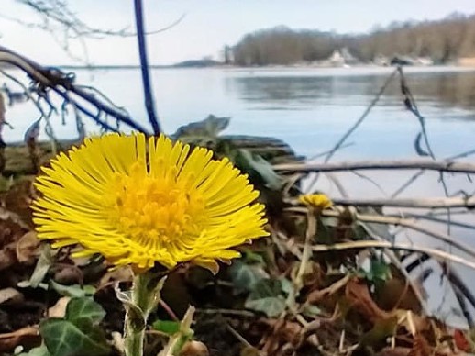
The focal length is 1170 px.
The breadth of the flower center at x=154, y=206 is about 12 mm.
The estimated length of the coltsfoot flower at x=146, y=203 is 31 mm.
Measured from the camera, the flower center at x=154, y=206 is 154 mm away.
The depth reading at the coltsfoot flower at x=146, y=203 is 154 mm.
